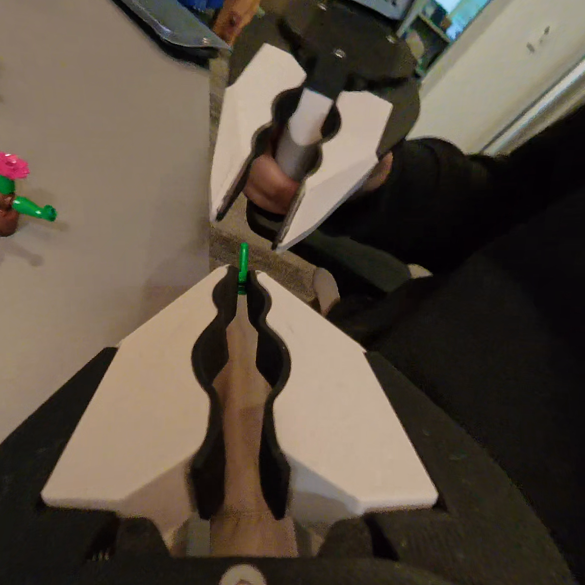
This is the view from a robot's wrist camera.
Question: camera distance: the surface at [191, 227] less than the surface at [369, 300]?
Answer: Yes.

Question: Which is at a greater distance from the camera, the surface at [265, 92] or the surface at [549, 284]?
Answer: The surface at [549, 284].

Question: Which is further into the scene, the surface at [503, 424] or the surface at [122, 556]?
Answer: The surface at [503, 424].

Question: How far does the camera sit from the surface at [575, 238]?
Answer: 23.7 cm.

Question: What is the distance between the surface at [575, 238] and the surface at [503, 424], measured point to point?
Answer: 11.0 cm.

